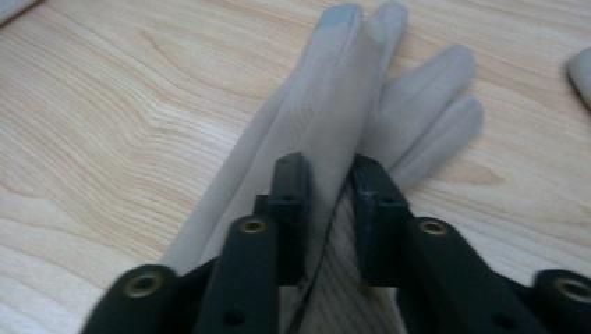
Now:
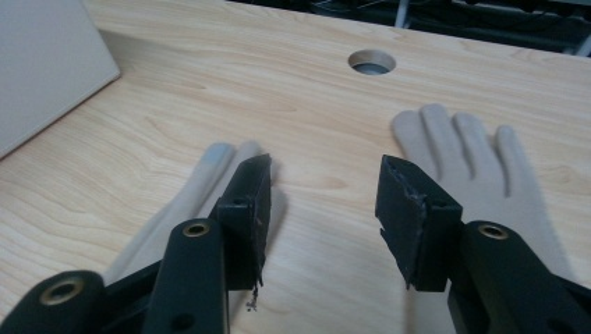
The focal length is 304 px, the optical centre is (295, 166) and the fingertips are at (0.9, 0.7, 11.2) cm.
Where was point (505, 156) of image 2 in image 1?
out of view
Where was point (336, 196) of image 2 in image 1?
[484, 201]
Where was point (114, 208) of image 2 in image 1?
[87, 191]
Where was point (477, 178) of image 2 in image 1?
out of view
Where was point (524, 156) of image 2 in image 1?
out of view
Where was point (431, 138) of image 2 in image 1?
out of view
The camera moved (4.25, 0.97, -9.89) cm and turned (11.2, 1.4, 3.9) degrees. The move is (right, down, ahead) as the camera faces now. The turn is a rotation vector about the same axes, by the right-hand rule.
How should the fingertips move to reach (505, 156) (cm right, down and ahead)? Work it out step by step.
Match in image 1: out of view, so can't triangulate
Depth by eye ≈ 20.6 cm
Right of the camera ≈ 14.4 cm
Down from the camera ≈ -0.7 cm
Offset = (right, down, depth) - fingertips = (14.4, -0.7, 20.6) - (0.9, 0.7, 11.2) = (13.5, -1.4, 9.4) cm
Between the fingers? no
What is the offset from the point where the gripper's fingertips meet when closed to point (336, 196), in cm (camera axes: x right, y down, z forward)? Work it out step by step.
Match in image 1: (484, 201)
Lens distortion: small
With the camera's turn undone = (484, 201) rotated by (-11.2, -1.4, -3.9) degrees = (485, 249)
Shift in x = 485 - 336 = 149 px
Pixels from centre = 485 - 295 = 190 px
Depth = (focal length × move right - pixels from centre × move ahead) / shift = (304 × 4.25 - 190 × (-9.89)) / 149 = (1292 - (-1879.1)) / 149 = 3171.1 / 149 = 21.3 cm
Right of the camera = (x - centre x) × depth / focal length = (336 - 295) × 21.3 / 304 = 2.9 cm
Down from the camera = (y - centre y) × depth / focal length = (196 - 166) × 21.3 / 304 = 2.1 cm
Offset = (right, down, depth) - fingertips = (2.9, 2.1, 21.3) - (0.9, 0.7, 11.2) = (2.0, 1.4, 10.1) cm
Between the fingers? no
